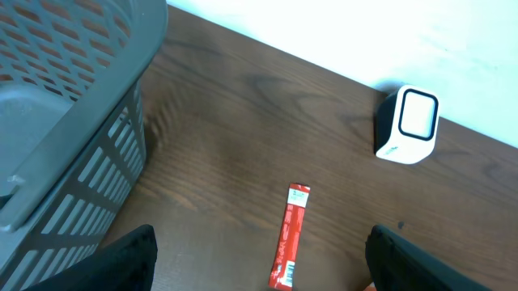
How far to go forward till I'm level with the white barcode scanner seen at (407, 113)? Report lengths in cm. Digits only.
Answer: 36.3
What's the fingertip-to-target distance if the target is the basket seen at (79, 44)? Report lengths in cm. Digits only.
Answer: 26.4
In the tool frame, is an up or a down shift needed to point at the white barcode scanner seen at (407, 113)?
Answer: down
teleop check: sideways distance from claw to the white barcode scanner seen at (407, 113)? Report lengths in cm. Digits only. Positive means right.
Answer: 25.3
